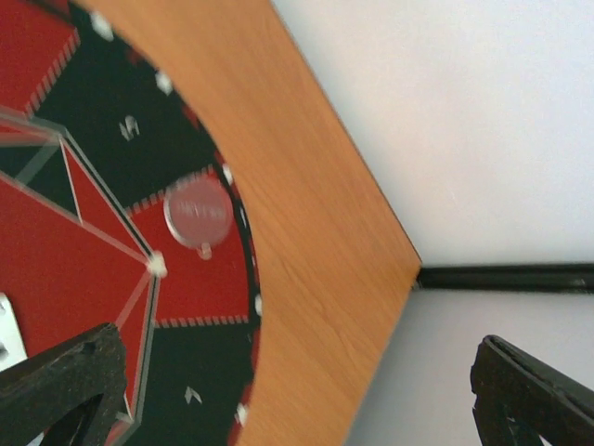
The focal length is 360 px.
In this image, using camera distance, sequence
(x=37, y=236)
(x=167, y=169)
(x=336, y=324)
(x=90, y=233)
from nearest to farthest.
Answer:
(x=37, y=236), (x=90, y=233), (x=167, y=169), (x=336, y=324)

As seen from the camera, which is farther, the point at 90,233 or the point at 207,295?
the point at 207,295

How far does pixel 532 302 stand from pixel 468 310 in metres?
0.083

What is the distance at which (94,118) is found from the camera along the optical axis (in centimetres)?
26.7

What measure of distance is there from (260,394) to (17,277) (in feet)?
0.727

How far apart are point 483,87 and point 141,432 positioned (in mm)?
434

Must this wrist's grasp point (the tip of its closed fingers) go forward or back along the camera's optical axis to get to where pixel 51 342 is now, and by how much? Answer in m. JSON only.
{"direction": "forward", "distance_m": 0.138}

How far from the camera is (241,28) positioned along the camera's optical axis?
376 mm

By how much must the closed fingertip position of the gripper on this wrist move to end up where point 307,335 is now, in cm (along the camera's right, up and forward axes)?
(1.0, -9.0, 29.2)

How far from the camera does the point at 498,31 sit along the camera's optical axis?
12.92 inches

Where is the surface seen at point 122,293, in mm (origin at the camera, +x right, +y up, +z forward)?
(-128, -53, 267)

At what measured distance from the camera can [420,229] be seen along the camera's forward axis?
553 mm

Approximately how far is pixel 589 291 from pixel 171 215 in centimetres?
48.8

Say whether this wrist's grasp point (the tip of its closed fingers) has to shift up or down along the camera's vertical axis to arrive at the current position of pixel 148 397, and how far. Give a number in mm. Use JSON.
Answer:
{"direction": "down", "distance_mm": 99}

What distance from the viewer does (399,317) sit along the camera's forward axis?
591 mm

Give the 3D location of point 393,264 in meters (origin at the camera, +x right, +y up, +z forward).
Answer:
(0.136, -0.060, 0.511)

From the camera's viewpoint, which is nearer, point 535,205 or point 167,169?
point 167,169

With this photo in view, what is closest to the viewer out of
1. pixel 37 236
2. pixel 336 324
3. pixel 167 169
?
pixel 37 236

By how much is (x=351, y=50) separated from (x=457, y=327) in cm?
39.8

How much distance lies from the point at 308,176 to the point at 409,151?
0.483 ft

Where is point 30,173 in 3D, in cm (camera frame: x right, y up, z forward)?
(-17.6, 3.2, 23.7)

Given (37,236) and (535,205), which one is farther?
(535,205)

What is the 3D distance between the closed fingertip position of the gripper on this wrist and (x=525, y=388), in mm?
50

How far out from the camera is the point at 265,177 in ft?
1.229

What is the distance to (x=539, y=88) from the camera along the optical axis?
0.342 m

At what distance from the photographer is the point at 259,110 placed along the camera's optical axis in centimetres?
37.9

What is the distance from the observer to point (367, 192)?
490 millimetres
